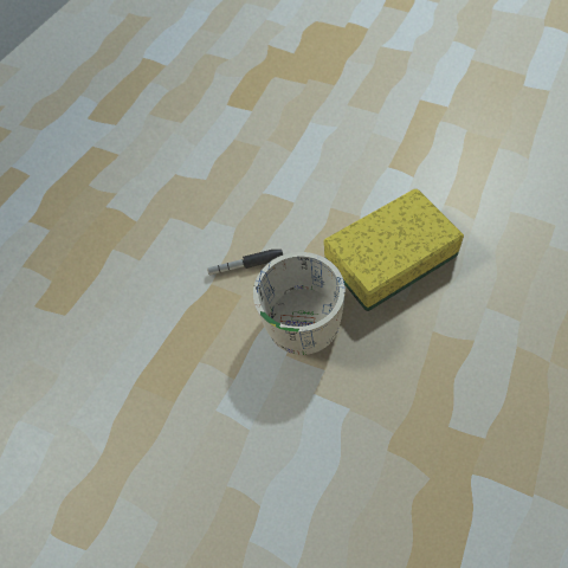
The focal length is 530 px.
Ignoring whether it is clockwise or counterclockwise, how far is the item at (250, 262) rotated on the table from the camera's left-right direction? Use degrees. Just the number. 14
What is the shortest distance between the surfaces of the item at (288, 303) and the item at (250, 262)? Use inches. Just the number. 1.2
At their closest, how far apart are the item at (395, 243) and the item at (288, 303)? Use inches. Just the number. 0.5
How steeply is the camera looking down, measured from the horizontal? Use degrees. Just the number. 58
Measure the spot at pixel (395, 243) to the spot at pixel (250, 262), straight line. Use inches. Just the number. 4.6
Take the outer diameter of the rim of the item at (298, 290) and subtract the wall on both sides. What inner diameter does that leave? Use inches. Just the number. 2.2
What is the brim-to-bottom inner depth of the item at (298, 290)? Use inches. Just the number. 1.6
